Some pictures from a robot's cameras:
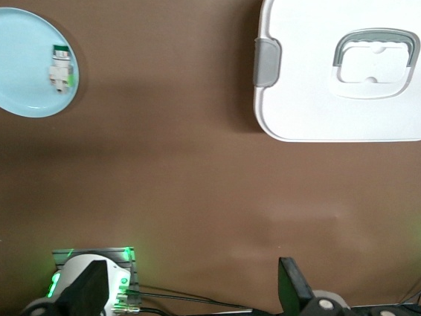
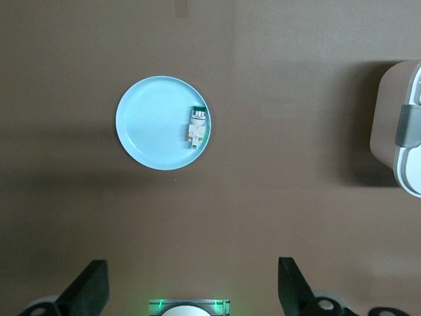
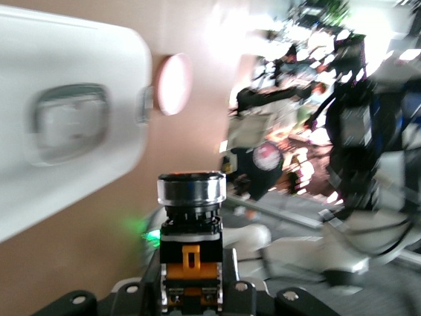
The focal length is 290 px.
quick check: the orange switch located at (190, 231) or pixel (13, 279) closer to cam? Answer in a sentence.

The orange switch located at (190, 231) is closer to the camera.

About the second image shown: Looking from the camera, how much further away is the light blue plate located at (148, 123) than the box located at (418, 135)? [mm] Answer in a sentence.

That's about 151 millimeters.

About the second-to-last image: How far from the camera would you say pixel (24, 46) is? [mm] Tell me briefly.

Roughly 537 millimeters.

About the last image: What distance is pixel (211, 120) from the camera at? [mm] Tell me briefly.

Maybe 1340 millimeters.

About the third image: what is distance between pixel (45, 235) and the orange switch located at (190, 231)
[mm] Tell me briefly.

Somewhere around 563 millimeters.

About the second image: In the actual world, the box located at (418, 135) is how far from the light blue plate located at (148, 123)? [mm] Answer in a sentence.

That's roughly 463 millimeters.

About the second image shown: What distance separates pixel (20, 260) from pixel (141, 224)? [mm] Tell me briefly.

Approximately 301 millimeters.

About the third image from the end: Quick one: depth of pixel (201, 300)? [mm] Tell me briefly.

Depth: 810 millimeters.

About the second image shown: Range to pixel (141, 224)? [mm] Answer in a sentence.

Its depth is about 642 millimeters.

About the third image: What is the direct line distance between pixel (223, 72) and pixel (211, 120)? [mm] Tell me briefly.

roughly 233 millimeters

